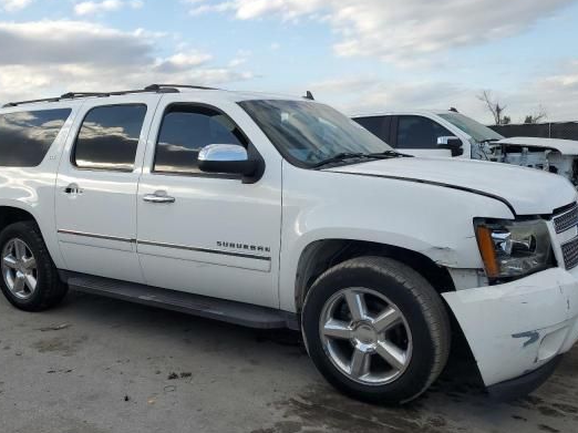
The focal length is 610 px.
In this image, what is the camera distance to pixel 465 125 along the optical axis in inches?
364

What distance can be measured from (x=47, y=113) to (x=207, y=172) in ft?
7.06

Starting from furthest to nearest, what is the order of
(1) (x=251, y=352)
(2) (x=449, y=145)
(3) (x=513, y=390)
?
(2) (x=449, y=145), (1) (x=251, y=352), (3) (x=513, y=390)

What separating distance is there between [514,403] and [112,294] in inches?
113

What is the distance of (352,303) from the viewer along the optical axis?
338cm

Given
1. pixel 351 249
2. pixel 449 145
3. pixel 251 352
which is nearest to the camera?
pixel 351 249

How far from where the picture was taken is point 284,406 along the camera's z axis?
11.2ft

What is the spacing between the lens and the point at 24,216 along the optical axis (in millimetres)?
5327

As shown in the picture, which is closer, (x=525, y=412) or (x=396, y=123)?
(x=525, y=412)

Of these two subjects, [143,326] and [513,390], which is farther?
[143,326]

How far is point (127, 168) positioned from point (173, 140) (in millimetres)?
435

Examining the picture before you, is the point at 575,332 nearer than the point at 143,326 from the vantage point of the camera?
Yes

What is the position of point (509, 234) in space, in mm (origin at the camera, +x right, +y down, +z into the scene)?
(1105, 89, 3085)

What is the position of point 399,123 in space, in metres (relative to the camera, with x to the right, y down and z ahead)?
(1.64, -1.38, 9.19)

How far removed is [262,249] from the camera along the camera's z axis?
3.74 metres

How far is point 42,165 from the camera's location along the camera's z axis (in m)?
5.00

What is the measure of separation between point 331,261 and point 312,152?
0.71 m

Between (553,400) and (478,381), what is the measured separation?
454 mm

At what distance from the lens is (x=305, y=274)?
146 inches

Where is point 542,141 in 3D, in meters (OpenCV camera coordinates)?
(3.64, -1.08, 8.92)

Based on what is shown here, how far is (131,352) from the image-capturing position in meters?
4.33

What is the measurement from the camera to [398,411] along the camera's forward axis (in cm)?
335

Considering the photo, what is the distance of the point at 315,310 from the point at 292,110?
1.58 metres
